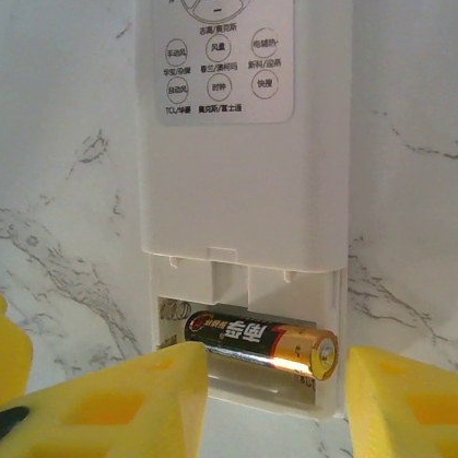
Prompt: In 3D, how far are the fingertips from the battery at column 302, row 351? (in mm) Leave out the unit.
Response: 6

